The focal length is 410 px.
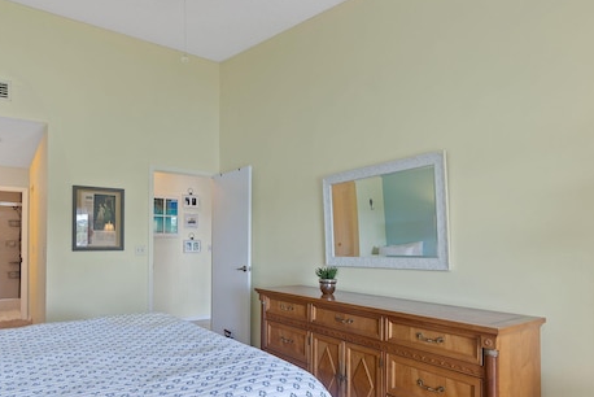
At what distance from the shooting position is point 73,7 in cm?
357

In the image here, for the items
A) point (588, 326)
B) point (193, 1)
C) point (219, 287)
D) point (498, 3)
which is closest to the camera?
point (588, 326)

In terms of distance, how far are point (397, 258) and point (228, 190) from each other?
7.28 ft

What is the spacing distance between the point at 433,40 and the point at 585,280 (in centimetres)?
173

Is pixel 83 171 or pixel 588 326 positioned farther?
pixel 83 171

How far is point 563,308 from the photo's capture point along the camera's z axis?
2.27 meters

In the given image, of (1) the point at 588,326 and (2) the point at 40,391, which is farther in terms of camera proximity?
(1) the point at 588,326

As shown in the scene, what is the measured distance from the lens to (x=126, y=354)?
173 cm

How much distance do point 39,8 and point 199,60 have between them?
165 cm

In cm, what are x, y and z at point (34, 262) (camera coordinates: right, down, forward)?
(-329, 80, 471)

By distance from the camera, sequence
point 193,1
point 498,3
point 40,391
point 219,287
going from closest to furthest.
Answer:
point 40,391 < point 498,3 < point 193,1 < point 219,287

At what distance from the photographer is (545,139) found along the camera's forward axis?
2.41m

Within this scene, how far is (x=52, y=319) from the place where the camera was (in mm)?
3457

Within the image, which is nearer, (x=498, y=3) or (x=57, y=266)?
(x=498, y=3)

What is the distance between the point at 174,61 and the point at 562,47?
3.55 meters

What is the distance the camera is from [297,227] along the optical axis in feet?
12.4

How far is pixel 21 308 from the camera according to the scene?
18.7 feet

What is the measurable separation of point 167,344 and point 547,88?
2425 millimetres

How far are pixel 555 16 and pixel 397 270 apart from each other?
5.61ft

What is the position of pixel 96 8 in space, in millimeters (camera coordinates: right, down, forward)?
(-1807, -1698, 3600)

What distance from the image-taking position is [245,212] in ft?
14.0

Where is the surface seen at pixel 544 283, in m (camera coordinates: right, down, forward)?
(1.32, 0.47, 2.35)

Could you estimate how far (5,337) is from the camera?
6.39ft
